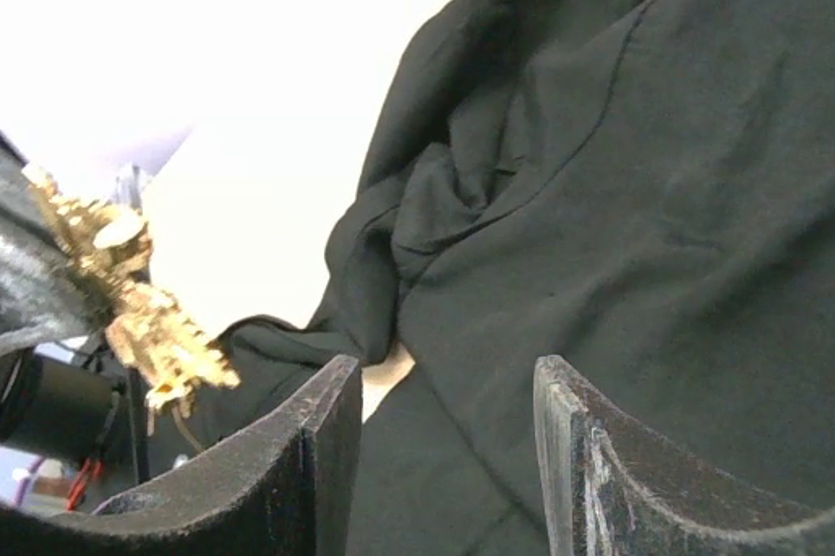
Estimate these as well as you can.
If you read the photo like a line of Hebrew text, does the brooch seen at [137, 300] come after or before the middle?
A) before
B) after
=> B
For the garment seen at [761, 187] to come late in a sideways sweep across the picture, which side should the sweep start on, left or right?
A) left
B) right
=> A
